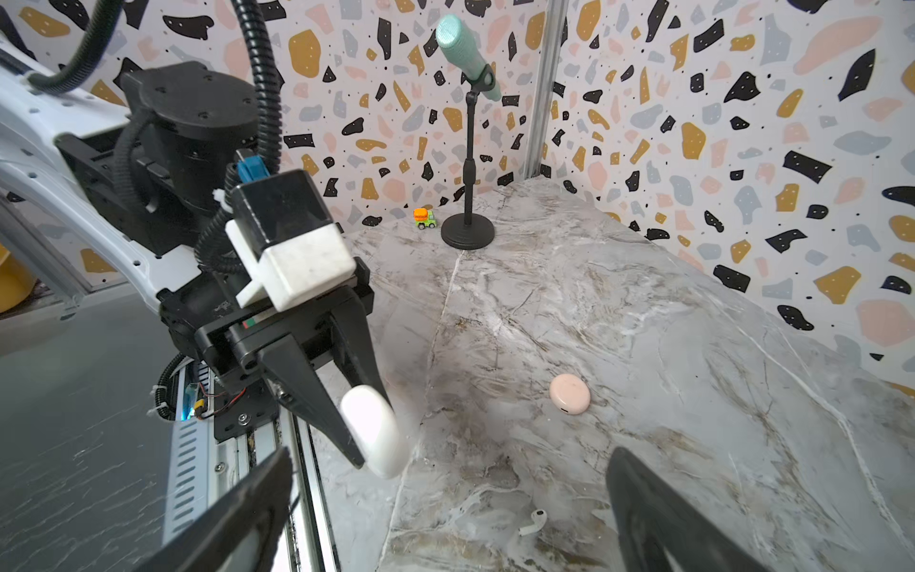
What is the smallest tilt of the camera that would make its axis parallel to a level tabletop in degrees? 42
